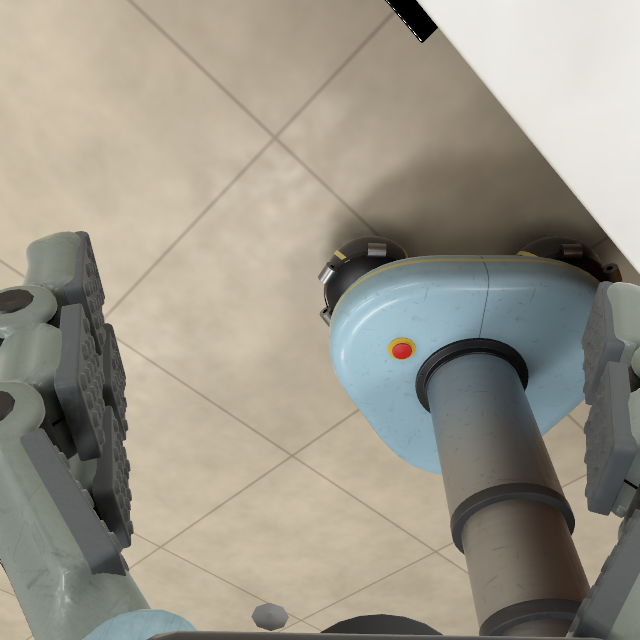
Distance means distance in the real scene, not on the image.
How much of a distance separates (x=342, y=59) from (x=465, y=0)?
881mm

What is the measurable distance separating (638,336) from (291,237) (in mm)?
1073

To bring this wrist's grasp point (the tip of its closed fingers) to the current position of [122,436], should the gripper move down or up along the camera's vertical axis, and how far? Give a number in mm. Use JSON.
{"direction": "down", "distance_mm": 30}

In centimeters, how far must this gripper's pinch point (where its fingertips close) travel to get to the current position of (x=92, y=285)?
5.9

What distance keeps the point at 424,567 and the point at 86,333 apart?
1929 millimetres

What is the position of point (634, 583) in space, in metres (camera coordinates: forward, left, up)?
(0.077, -0.041, -0.035)

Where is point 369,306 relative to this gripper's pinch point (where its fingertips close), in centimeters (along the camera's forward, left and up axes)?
(80.9, -7.4, 2.0)

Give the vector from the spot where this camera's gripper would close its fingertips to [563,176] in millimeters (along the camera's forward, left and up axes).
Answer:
(50, -75, 46)

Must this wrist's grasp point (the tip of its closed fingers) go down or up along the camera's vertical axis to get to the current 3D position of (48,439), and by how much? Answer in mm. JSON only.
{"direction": "down", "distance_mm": 19}

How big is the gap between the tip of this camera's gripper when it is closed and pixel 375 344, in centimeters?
85.7

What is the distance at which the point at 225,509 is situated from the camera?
1.688 m

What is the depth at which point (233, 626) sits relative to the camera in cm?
207.6

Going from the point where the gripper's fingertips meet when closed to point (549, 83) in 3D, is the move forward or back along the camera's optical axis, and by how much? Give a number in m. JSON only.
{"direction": "forward", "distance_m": 0.033}

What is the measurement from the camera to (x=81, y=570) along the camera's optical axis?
2.58 inches

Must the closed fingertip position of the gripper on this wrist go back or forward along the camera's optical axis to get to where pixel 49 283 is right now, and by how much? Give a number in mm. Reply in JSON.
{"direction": "back", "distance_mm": 32}

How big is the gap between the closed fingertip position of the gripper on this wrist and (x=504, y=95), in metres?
0.091

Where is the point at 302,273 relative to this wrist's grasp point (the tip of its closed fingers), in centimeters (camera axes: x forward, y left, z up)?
(107.5, 4.3, 9.5)

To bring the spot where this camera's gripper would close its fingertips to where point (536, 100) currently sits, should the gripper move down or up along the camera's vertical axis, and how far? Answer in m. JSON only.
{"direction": "up", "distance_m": 0.066}

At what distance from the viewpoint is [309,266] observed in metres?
1.210

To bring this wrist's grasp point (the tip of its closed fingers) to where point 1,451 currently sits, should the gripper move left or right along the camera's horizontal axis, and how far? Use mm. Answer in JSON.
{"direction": "left", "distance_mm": 50}
